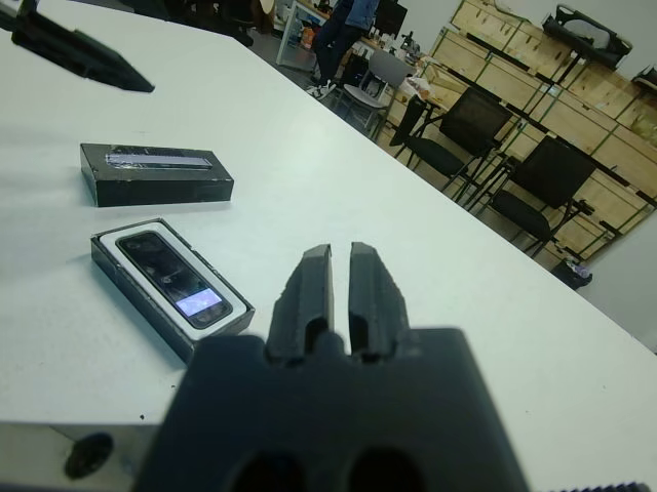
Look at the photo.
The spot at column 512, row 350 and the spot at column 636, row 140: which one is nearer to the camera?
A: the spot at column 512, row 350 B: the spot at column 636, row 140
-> A
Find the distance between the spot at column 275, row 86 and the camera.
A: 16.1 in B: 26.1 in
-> B
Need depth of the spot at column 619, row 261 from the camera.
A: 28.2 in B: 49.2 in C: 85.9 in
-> C
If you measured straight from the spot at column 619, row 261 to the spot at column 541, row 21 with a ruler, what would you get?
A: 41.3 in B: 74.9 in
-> B
